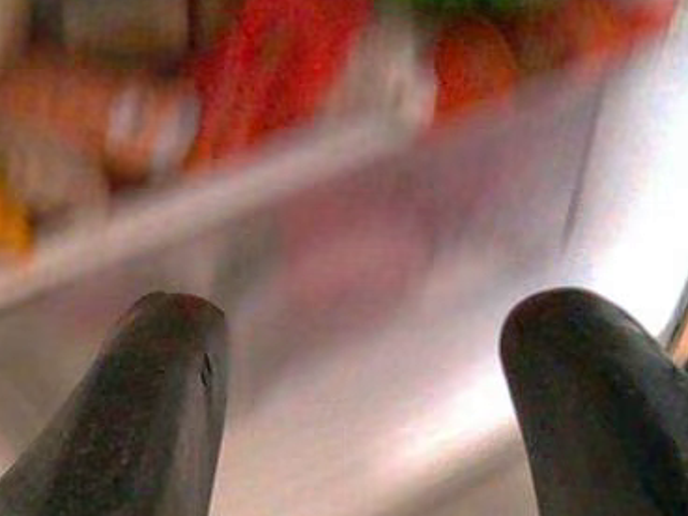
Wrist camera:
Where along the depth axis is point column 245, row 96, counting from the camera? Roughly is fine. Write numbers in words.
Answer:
fourteen inches
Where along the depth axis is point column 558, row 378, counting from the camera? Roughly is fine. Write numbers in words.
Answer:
three inches
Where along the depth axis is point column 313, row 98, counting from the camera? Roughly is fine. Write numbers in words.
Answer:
fifteen inches
